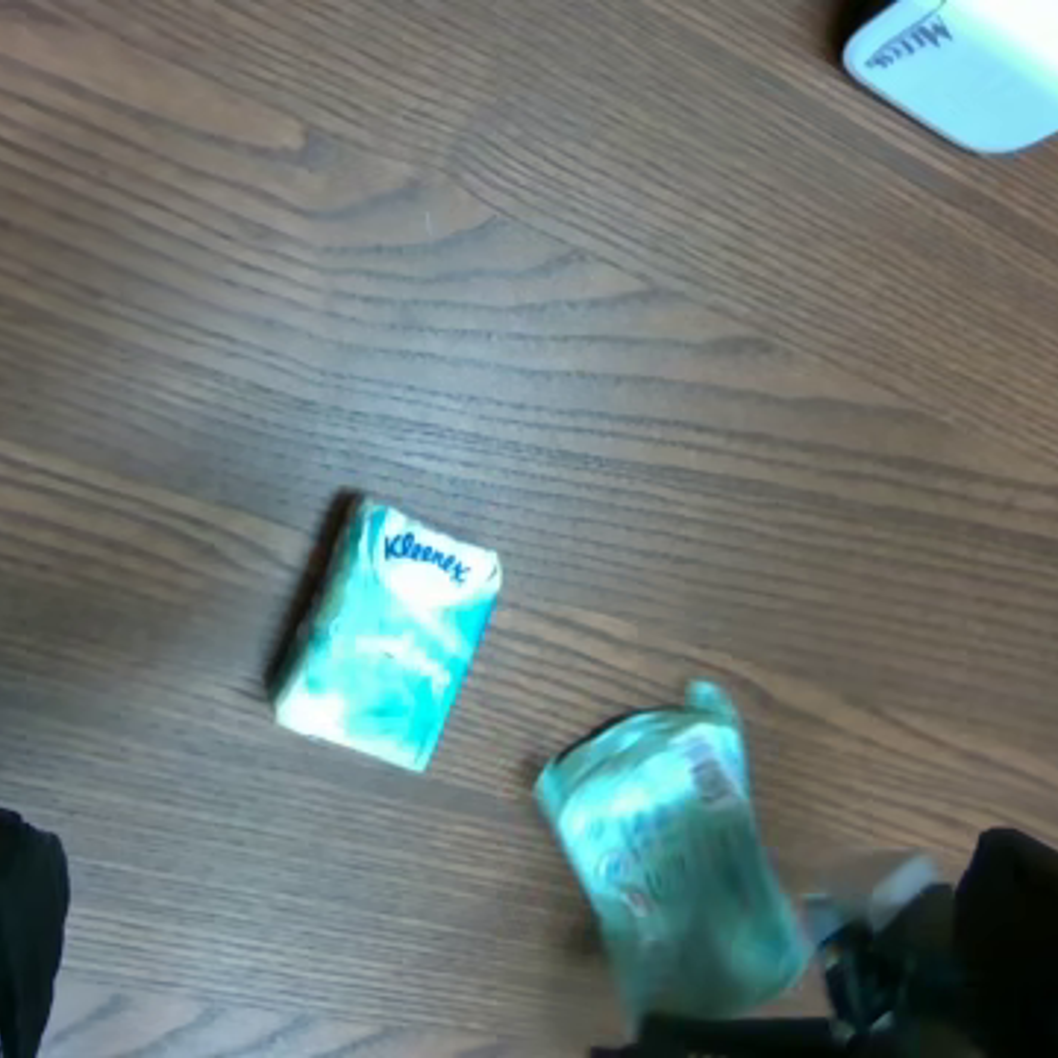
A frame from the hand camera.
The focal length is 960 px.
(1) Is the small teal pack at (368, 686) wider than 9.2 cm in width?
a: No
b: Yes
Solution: a: No
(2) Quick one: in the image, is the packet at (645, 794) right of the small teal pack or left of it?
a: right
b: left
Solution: a: right
